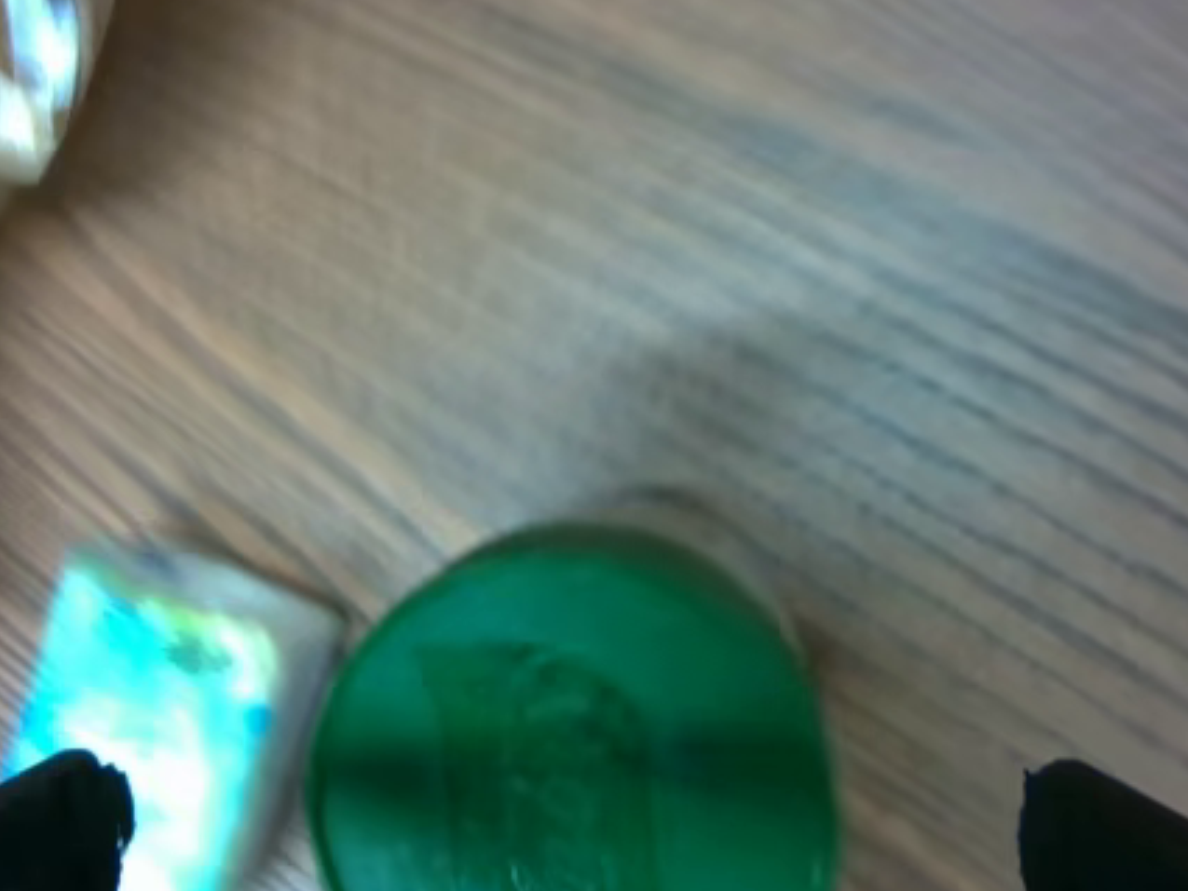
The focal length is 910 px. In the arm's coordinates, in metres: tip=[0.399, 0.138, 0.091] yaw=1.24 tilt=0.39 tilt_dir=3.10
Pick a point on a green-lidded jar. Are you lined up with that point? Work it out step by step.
Green-lidded jar: at (574, 805)
Where the gripper would land: (604, 759)
Offset right in the picture ≈ -0.003 m
Offset up in the picture ≈ -0.005 m
Picture right, in the arm's axes = (cos(yaw), sin(yaw)) = (cos(1.24), sin(1.24)) = (0.325, 0.946)
Picture up, in the arm's axes = (-sin(yaw), cos(yaw)) = (-0.946, 0.325)
Move = offset right · picture right + offset up · picture up = -0.003 · (0.325, 0.946) + (-0.005) · (-0.946, 0.325) = (0.004, -0.004) m
Target = tip + move = (0.399, 0.138) + (0.004, -0.004) = (0.403, 0.134) m
Distance to move = √(0.004² + (-0.004)²) = 0.006 m
Lined up (within 0.02 m)? 0.006 < 0.02, so yes
